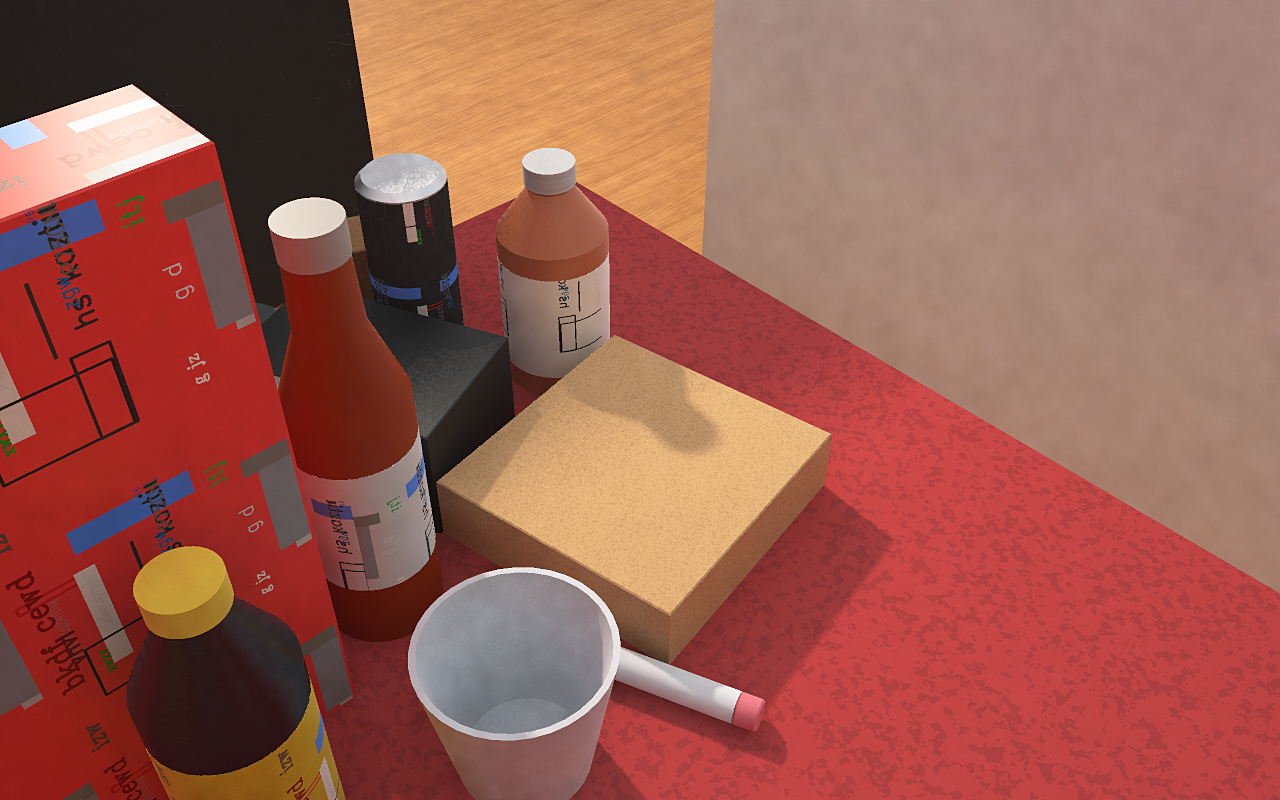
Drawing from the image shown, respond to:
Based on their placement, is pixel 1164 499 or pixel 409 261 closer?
pixel 409 261

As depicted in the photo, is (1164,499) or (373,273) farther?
(1164,499)

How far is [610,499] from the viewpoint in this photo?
2.019 feet

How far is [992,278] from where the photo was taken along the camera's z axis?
2.942 ft

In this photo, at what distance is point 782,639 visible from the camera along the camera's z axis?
1.966 feet

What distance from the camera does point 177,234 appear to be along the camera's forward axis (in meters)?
0.382

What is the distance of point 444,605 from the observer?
516 millimetres

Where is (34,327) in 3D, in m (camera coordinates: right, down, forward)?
(-0.186, -0.022, 0.363)

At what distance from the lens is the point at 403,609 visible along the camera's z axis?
586mm

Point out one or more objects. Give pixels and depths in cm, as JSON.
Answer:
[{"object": "box", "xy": [638, 489], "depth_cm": 62.1}, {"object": "can", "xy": [410, 235], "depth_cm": 68.0}]

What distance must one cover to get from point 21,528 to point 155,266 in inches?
3.93

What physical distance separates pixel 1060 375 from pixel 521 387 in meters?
0.417

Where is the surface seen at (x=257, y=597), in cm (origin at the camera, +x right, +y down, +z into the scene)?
(-15.8, 8.2, 49.0)

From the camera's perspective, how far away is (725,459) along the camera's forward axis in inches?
25.14

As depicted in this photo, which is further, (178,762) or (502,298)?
(502,298)

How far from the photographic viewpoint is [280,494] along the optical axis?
471 mm

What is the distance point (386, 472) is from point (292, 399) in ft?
0.174

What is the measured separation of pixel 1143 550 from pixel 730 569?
0.232m
